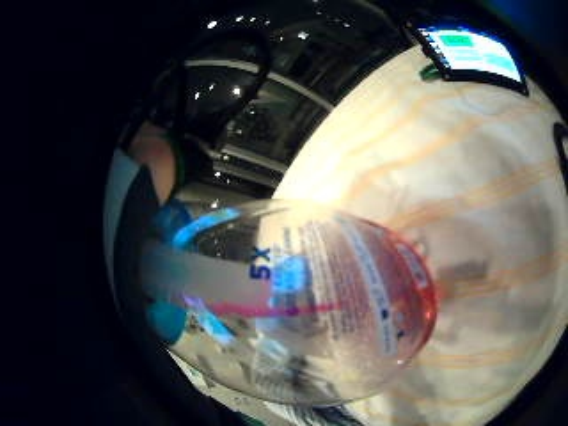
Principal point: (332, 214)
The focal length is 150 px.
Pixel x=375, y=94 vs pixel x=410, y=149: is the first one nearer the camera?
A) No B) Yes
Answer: A)
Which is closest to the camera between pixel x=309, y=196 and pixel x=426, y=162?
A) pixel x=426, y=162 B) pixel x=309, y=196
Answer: A)
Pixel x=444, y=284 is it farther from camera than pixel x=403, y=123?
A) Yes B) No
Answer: B)
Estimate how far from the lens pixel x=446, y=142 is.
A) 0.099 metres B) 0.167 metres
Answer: A)
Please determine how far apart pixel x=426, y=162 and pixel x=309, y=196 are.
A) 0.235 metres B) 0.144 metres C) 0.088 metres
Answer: A)
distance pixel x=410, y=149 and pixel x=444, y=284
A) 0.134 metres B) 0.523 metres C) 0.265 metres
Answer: A)
